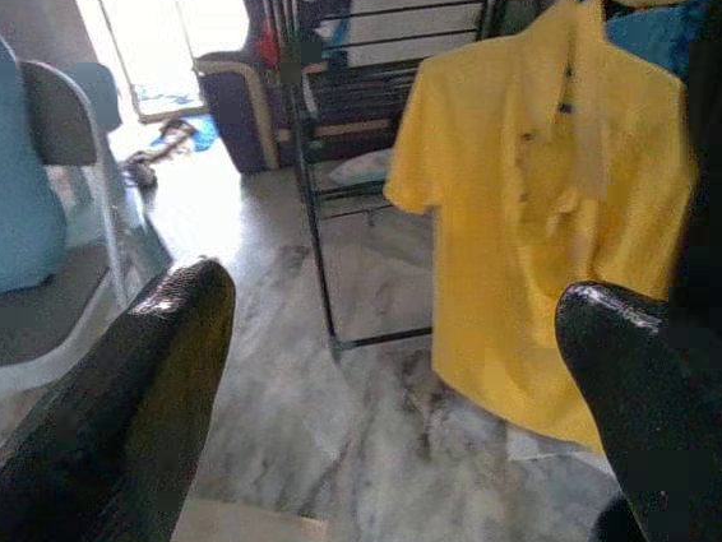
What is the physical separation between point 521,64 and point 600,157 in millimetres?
145

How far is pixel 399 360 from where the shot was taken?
1.187 metres

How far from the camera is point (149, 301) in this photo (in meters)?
0.079

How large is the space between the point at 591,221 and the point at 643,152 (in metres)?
0.097

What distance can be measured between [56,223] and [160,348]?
928 millimetres

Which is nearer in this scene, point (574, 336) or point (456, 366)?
point (574, 336)

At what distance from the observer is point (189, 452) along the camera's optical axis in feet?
0.258

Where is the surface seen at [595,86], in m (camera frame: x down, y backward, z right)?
(-0.195, -0.546, 0.247)

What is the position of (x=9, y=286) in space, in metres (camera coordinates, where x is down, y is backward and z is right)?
(0.025, -0.857, -0.573)

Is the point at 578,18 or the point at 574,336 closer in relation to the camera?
the point at 574,336

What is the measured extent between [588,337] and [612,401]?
1.1cm

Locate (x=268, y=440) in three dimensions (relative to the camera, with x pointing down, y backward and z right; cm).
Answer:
(33.7, -104.5, -18.4)

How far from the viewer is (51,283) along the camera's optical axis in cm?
88.2

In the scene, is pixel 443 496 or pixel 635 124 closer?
pixel 635 124

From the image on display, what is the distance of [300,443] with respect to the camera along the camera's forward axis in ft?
3.393

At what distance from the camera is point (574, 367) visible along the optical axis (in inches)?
3.86

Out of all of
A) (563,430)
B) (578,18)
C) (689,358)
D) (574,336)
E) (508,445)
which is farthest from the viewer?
(508,445)

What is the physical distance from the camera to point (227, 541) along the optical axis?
0.891 m

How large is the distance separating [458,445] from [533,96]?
0.658 meters

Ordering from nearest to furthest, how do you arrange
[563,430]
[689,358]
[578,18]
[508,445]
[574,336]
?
1. [689,358]
2. [574,336]
3. [578,18]
4. [563,430]
5. [508,445]

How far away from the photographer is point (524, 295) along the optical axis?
0.720 metres

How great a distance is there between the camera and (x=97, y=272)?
89.8cm

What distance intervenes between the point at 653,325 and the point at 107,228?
3.099ft
